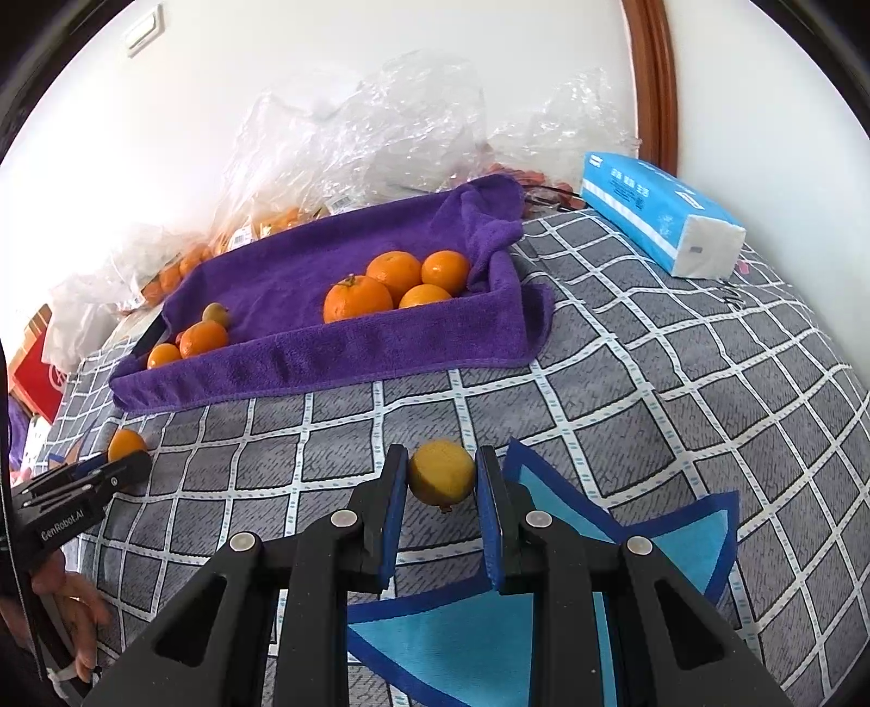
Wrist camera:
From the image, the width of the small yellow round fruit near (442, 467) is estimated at 0.9 inches.
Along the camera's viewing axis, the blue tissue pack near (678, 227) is 6.9 inches out.
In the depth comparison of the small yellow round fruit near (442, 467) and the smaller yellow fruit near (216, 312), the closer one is the small yellow round fruit.
